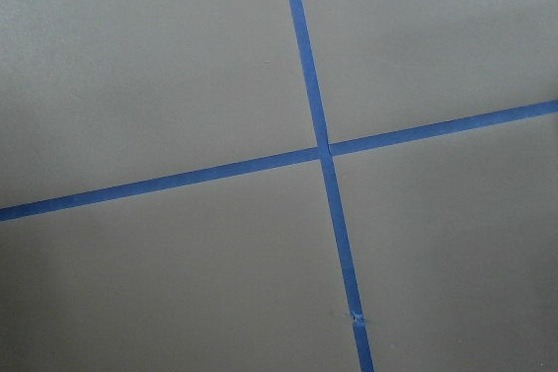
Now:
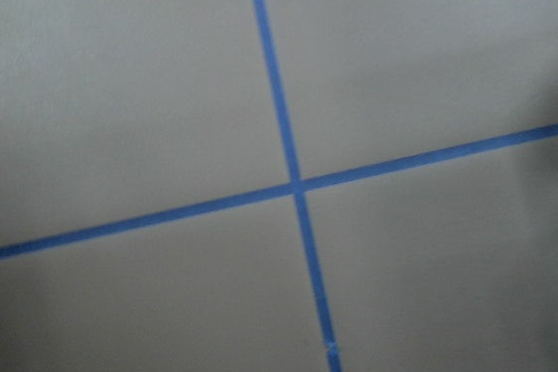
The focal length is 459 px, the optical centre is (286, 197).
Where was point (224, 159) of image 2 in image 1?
[248, 120]
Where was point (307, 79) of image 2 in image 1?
[338, 37]
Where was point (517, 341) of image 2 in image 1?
[552, 318]
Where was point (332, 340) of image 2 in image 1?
[359, 312]
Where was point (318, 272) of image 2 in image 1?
[345, 242]
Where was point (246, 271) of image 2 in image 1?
[269, 239]
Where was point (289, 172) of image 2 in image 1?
[316, 135]
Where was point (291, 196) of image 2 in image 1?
[318, 161]
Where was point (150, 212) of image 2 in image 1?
[168, 175]
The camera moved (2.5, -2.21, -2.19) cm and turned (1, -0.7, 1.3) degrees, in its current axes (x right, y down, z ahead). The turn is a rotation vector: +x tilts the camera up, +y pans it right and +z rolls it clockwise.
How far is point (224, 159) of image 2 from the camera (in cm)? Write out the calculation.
Match in image 1: (248, 120)
Lens distortion: small
With the camera's turn undone = (248, 120) rotated by (-1, 0.7, -1.3) degrees = (252, 129)
Disparity in y = 129 - 159 = -30 px
Pixels from centre = 129 - 197 = -68 px
Depth = (focal length * move down - pixels from centre * move ahead) / disparity = (459 * (-2.21) - (-68) * (-2.19)) / (-30) = (-1014.39 - 148.92) / (-30) = -1163.31 / (-30) = 38.8 cm
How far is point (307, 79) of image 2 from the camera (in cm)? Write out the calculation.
Match in image 1: (338, 37)
Lens distortion: small
With the camera's turn undone = (338, 37) rotated by (-1, 0.7, -1.3) degrees = (340, 45)
Disparity in y = 45 - 79 = -34 px
Pixels from centre = 45 - 197 = -152 px
Depth = (focal length * move down - pixels from centre * move ahead) / disparity = (459 * (-2.21) - (-152) * (-2.19)) / (-34) = (-1014.39 - 332.88) / (-34) = -1347.27 / (-34) = 39.6 cm
